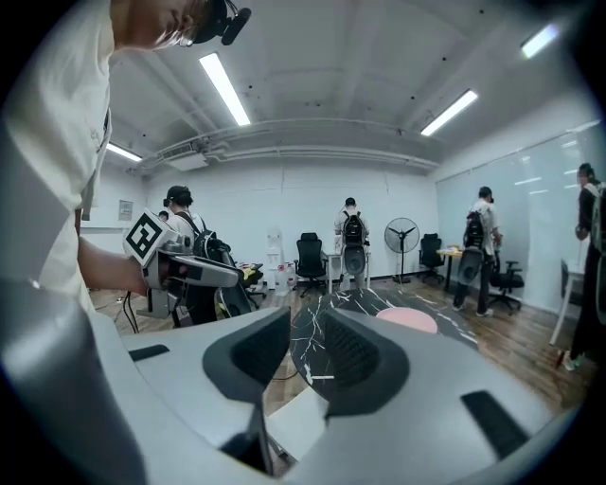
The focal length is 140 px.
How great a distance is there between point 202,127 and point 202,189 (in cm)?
142.6

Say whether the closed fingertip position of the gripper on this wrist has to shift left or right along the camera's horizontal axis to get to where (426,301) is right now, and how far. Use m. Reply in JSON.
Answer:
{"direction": "right", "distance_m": 0.676}

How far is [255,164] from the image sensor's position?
2.952m

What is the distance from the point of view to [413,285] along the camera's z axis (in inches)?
95.81

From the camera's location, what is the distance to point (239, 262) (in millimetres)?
2949

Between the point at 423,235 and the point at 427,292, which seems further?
the point at 423,235

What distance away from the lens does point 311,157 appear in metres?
2.971

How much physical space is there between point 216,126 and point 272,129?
1.184 meters

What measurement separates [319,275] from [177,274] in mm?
2341

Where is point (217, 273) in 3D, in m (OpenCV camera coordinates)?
(-0.129, 0.048, 0.190)

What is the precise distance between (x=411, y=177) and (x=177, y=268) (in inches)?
170.01

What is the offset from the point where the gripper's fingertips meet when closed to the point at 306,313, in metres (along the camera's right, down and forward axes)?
(0.015, 0.306, 0.560)

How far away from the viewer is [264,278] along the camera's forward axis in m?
2.822

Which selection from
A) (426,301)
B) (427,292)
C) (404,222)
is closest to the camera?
(426,301)

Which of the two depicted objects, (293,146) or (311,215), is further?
(311,215)

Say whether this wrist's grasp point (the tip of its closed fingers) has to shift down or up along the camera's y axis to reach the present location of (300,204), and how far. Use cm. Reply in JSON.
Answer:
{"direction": "up", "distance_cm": 82.2}

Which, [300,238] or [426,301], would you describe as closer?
[426,301]

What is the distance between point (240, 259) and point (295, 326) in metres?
2.740

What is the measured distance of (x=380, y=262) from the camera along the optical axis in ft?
9.952

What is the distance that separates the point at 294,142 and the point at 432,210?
375.2 cm

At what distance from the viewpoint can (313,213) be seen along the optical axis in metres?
2.983

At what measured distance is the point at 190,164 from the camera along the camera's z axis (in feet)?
8.497

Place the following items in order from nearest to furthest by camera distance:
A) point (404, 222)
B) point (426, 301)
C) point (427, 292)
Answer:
point (426, 301) → point (427, 292) → point (404, 222)

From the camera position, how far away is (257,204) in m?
2.958

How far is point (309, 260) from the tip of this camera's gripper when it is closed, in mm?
2715

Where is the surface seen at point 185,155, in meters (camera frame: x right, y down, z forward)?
(-2.562, -1.816, 2.279)

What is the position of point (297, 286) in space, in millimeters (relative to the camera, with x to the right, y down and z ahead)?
(-144, 953, 2891)
